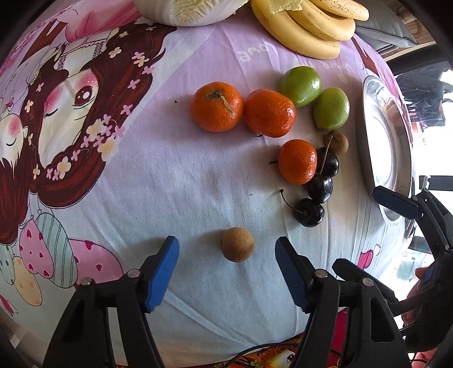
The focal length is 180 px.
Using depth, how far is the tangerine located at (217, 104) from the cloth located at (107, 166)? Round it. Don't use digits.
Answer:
nine centimetres
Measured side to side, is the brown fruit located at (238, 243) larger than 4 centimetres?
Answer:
no
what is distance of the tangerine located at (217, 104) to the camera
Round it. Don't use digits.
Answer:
ten centimetres
